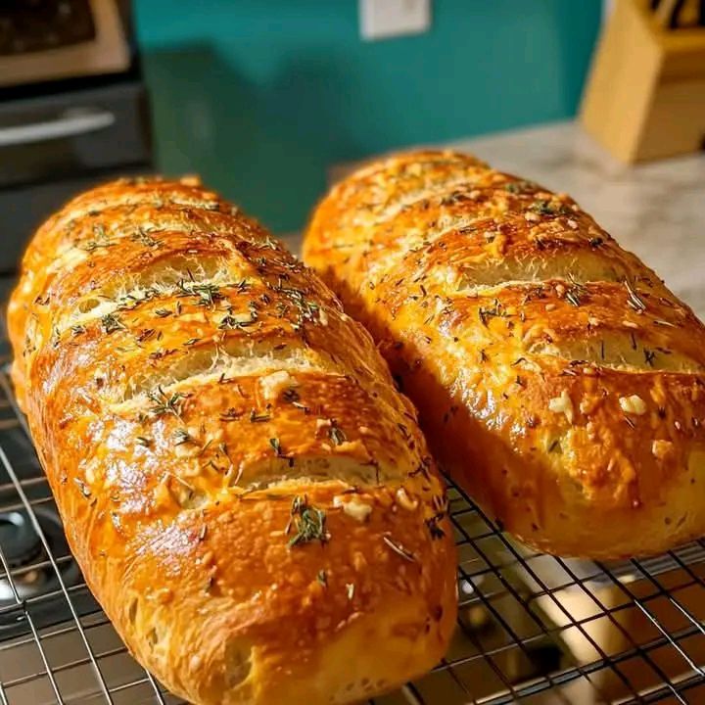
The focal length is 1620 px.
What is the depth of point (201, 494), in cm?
55.0
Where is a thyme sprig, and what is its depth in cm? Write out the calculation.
Pixel: (306, 523)
Endpoints: (297, 494), (311, 540)
Size in pixels = sqrt((311 - 297)^2 + (540 - 494)^2) = 48 px
True size: about 1.6 cm
Depth = focal length * true size / size in pixels = 1620 * 1.6 / 48 = 54.0 cm
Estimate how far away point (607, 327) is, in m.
0.613
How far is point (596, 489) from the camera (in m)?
0.581
